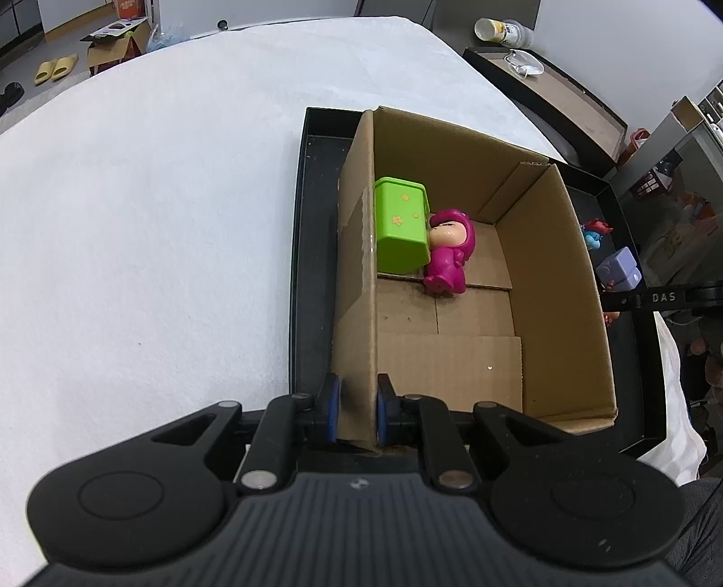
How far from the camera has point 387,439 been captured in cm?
10.0

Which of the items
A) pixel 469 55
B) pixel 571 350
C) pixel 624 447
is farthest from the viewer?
pixel 469 55

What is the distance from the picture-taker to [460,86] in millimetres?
411

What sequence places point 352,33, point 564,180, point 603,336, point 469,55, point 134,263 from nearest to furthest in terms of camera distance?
point 603,336, point 134,263, point 564,180, point 352,33, point 469,55

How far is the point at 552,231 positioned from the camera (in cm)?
22.3

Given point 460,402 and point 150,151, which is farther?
point 150,151

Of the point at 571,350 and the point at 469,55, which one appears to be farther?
the point at 469,55

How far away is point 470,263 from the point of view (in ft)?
0.894

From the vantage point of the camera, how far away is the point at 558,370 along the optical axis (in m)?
0.206

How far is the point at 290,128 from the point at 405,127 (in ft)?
0.513

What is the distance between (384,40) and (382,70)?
0.115 m

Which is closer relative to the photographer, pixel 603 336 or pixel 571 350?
pixel 603 336

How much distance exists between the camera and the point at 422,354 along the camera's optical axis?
232 millimetres

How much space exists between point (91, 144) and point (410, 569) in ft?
1.407

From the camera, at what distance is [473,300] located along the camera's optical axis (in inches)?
10.38

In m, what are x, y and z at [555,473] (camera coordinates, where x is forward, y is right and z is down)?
(0.054, 0.040, 0.035)

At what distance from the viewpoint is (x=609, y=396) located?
0.158m

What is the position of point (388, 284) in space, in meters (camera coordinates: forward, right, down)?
(0.253, 0.023, -0.014)

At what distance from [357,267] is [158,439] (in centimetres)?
12.0

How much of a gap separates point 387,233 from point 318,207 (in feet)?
0.296

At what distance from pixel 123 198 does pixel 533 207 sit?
357mm

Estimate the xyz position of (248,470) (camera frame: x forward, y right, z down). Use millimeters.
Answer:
(62, -23, 35)

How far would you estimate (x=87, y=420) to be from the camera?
173 millimetres
